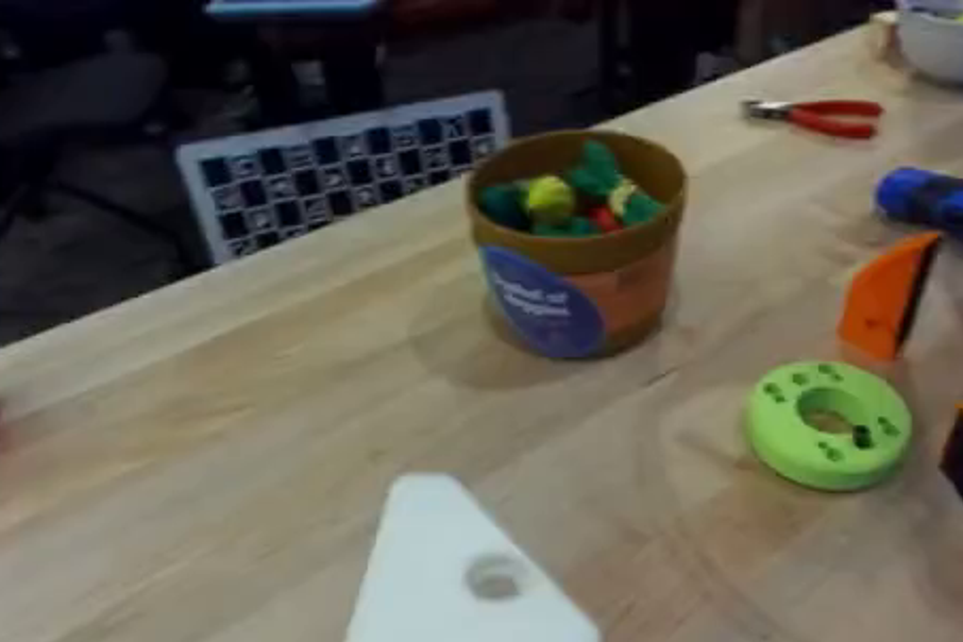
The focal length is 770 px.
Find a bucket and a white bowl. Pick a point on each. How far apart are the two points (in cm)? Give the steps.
Bucket: pixel (577, 288), depth ≈ 45.4 cm
White bowl: pixel (959, 52), depth ≈ 75.9 cm
Offset in the image plane ≈ 45.9 cm
Depth offset = 75.9 - 45.4 = 30.5 cm
Straight-line distance = √(offset in the image plane² + depth offset²) = √(45.9² + 30.5²) = 55.1 cm
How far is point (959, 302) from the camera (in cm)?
53.4
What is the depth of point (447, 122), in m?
1.583
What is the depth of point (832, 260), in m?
0.579
